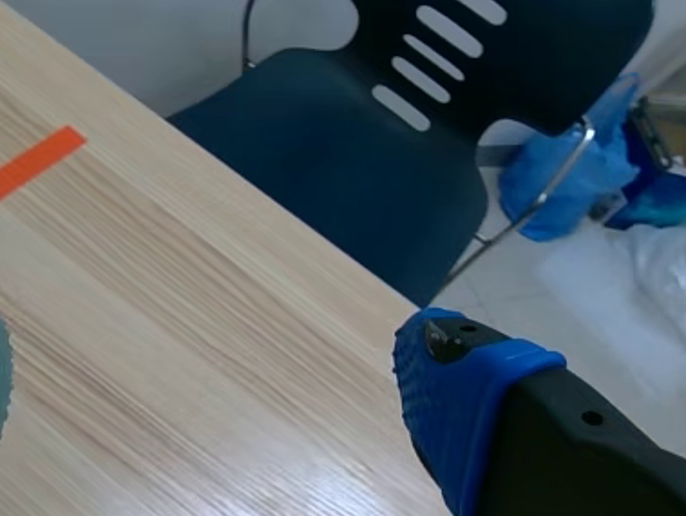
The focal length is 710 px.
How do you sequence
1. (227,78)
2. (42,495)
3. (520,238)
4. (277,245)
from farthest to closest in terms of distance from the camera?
(520,238) > (227,78) > (277,245) > (42,495)

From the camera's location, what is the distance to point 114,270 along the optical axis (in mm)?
449

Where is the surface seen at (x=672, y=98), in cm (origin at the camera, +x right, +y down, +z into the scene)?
(93.9, -45.3, 217.0)

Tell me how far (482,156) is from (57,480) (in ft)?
5.638

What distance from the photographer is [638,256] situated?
2275mm

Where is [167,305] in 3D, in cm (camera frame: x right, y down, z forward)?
(-11.4, 3.1, 45.1)

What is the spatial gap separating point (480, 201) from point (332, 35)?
15.88 inches

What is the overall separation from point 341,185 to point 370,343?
58.8 cm

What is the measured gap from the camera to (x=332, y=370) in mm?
477

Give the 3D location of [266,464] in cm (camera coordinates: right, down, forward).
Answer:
(-4.6, 12.4, 41.5)

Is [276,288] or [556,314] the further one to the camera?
[556,314]

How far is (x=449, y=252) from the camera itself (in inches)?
43.64

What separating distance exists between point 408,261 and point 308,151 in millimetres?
225

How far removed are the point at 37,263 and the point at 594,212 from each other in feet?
6.951

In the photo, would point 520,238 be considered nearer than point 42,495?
No

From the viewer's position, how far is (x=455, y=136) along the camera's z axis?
1.245 m

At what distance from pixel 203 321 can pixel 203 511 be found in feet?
0.412

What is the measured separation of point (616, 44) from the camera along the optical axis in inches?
39.58

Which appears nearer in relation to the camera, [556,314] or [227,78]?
[227,78]

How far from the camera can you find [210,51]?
1.262 meters

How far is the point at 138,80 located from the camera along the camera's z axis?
1234mm

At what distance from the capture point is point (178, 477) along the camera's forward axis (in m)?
0.386

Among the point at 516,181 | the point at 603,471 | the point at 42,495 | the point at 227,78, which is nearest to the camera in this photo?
the point at 603,471
